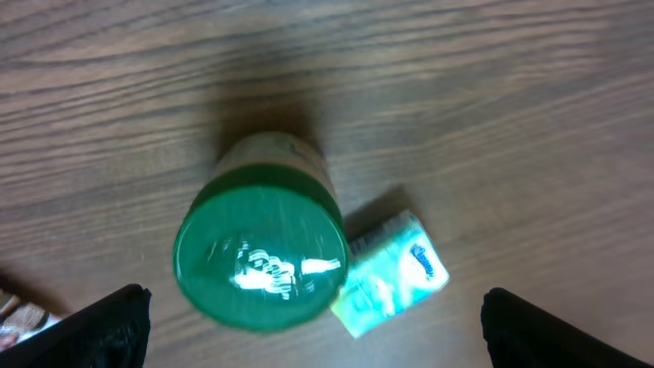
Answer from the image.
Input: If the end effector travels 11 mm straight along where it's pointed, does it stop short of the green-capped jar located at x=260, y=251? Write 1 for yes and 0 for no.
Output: 1
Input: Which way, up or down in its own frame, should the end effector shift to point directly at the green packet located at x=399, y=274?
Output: down
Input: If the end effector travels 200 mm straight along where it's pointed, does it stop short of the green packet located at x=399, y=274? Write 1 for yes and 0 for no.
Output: 0
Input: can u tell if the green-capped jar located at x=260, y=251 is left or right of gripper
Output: left
